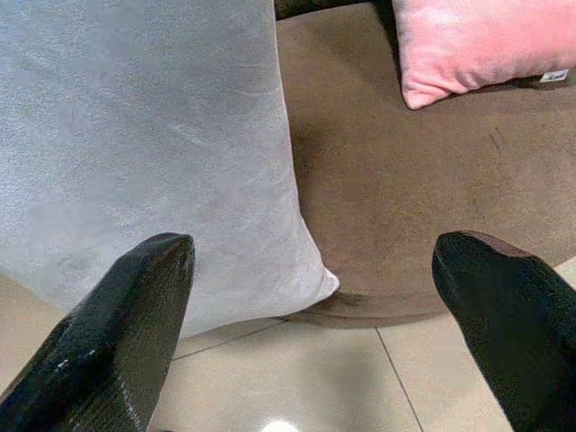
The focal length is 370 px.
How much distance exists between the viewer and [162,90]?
15.1cm

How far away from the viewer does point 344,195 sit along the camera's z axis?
38.9 cm

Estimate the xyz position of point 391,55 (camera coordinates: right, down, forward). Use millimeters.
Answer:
(138, -209, 479)

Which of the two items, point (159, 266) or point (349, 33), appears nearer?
point (159, 266)

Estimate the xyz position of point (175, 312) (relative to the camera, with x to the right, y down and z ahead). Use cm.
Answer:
(-2.7, 2.4, 8.9)

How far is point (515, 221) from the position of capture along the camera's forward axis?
37.2 centimetres

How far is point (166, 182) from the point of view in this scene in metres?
0.18

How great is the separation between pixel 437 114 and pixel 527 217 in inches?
5.76

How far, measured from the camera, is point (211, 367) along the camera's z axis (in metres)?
0.69

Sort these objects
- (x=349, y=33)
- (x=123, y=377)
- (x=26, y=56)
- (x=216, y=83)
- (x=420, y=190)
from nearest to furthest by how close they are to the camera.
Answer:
(x=123, y=377), (x=26, y=56), (x=216, y=83), (x=420, y=190), (x=349, y=33)

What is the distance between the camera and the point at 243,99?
174 mm

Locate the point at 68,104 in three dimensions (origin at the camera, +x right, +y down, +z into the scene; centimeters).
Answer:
(-8.6, -4.3, 14.3)

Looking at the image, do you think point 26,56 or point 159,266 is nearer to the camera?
point 159,266

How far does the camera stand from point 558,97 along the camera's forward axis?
16.58 inches

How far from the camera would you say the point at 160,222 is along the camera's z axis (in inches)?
7.92

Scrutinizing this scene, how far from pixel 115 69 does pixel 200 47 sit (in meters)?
0.03

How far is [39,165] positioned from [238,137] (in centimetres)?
9.0

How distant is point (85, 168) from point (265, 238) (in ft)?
0.42

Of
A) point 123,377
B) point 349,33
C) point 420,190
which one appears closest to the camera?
point 123,377

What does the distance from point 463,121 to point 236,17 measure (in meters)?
0.35

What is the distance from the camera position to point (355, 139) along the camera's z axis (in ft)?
1.36

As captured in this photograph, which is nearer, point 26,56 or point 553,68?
point 26,56

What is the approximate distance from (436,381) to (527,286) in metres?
0.69
